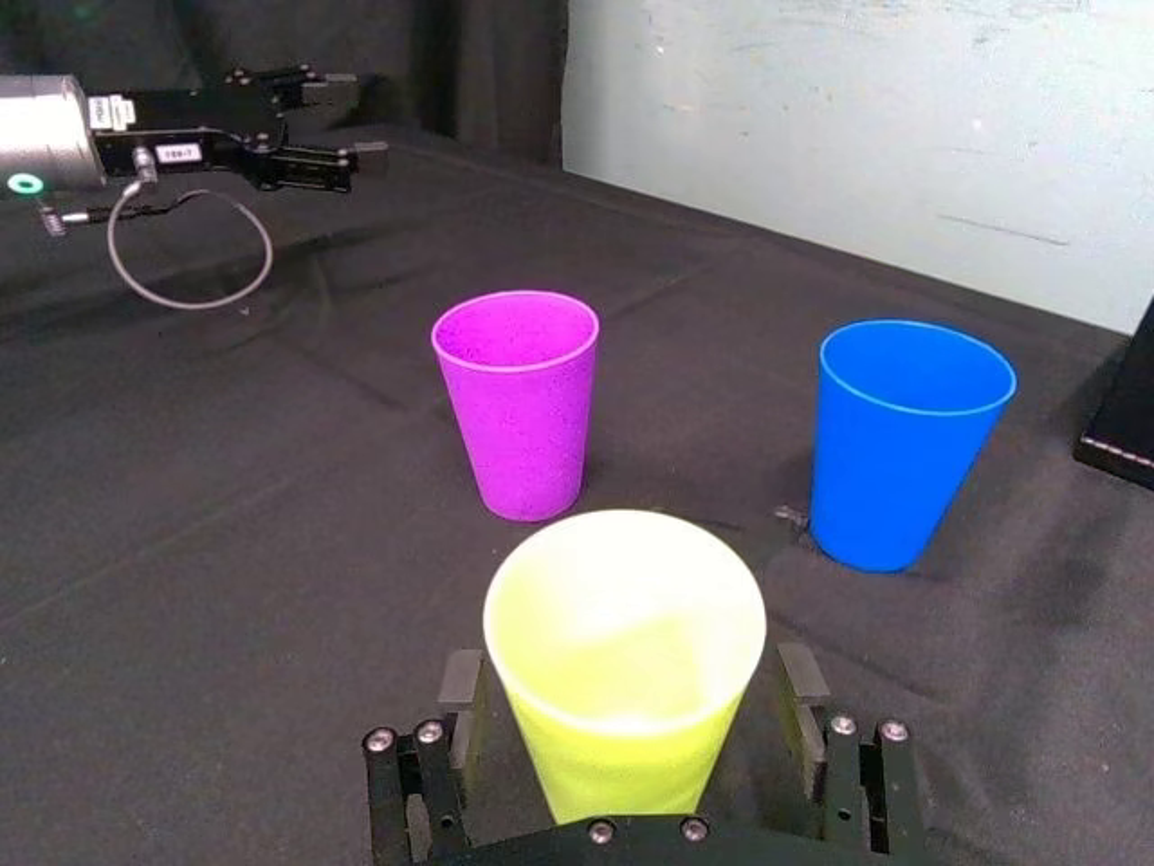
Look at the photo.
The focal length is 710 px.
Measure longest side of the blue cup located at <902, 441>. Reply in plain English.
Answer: At its longest, the blue cup located at <902, 441> measures roughly 9.5cm.
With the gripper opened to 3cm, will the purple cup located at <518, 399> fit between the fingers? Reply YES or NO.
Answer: NO.
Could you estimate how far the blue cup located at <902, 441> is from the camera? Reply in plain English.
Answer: The distance from the camera to the blue cup located at <902, 441> is 22.8cm.
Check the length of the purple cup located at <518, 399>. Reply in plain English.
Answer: Physically, the purple cup located at <518, 399> is about 9.5cm in length.
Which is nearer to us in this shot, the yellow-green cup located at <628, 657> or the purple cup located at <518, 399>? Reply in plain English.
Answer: Between the purple cup located at <518, 399> and the yellow-green cup located at <628, 657>, the nearer to the camera turns out to be the yellow-green cup.
